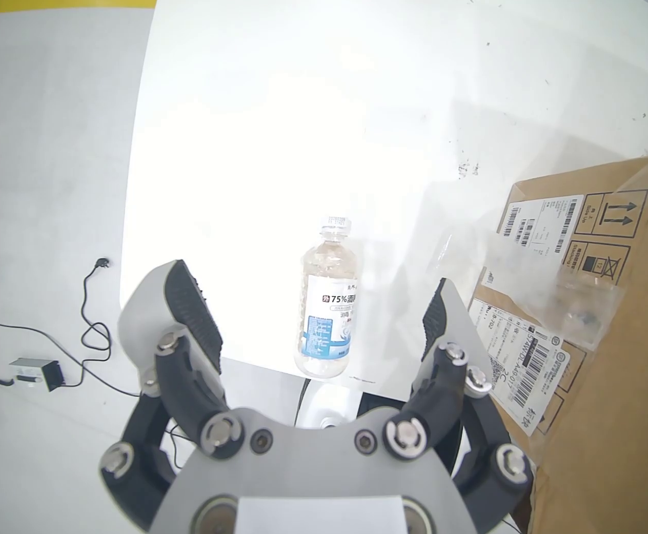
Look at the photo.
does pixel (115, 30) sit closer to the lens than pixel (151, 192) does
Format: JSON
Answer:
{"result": false}
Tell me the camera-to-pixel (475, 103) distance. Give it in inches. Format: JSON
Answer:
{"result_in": 10.8}
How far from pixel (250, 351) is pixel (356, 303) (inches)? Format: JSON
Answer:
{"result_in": 6.4}
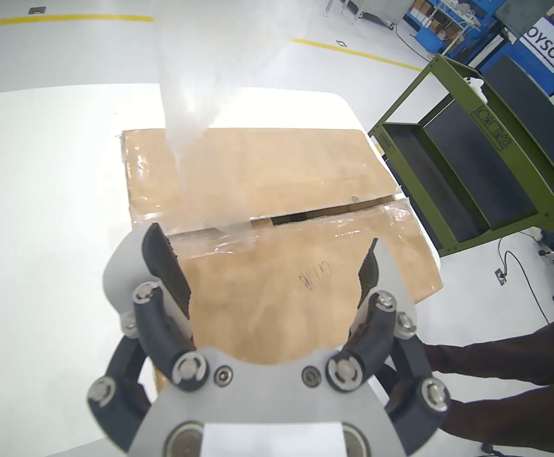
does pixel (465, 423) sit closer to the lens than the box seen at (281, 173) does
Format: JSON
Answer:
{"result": false}
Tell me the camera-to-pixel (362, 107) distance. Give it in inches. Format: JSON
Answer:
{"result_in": 75.7}
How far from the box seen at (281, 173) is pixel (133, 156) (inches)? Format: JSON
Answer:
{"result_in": 5.8}
